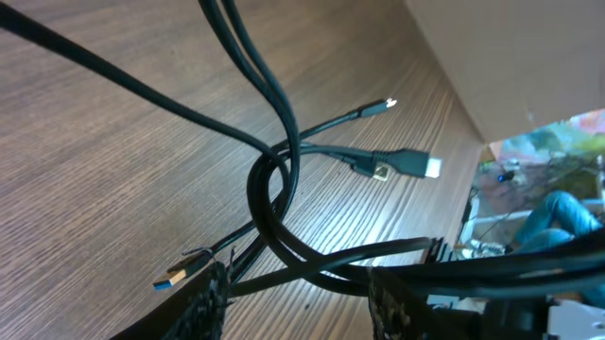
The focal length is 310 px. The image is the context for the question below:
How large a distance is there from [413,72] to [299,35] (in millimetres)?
295

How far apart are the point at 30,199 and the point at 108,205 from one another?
47 millimetres

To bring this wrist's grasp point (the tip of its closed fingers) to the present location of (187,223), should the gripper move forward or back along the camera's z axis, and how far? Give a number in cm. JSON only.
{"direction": "forward", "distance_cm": 18.1}

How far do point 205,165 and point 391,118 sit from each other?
0.346 metres

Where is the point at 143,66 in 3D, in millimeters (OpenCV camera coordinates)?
(-150, -98, 286)

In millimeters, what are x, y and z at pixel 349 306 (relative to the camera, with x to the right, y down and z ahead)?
(56, 164, 369)

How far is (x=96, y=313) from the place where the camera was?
22.2 cm

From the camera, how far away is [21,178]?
0.703ft

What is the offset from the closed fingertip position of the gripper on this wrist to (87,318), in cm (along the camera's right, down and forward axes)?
(-15.4, 7.3, 12.2)

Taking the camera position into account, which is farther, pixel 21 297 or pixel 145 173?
pixel 145 173

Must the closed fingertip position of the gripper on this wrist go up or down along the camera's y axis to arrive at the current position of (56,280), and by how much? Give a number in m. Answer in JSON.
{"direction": "down", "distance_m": 0.043}

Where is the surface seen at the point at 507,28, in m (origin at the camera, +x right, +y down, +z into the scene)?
(0.407, -0.284, 0.605)

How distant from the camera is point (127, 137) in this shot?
262 mm

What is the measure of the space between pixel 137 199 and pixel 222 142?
9.9 centimetres

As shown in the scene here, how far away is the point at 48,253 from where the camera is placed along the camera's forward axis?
21.3 cm

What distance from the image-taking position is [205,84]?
12.67 inches

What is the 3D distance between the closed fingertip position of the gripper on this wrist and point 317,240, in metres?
0.272

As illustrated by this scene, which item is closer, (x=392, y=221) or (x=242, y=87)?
(x=242, y=87)

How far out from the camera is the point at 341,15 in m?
0.508

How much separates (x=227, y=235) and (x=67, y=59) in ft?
0.660

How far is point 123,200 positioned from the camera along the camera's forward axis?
0.249 meters

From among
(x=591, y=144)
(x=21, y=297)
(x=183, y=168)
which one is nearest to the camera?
(x=21, y=297)

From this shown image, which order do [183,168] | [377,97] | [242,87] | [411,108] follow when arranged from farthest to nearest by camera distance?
[411,108] → [377,97] → [242,87] → [183,168]

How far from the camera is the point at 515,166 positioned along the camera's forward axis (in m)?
2.110

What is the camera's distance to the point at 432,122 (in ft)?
2.018

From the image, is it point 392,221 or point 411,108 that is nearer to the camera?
point 392,221

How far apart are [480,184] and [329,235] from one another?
2.338 metres
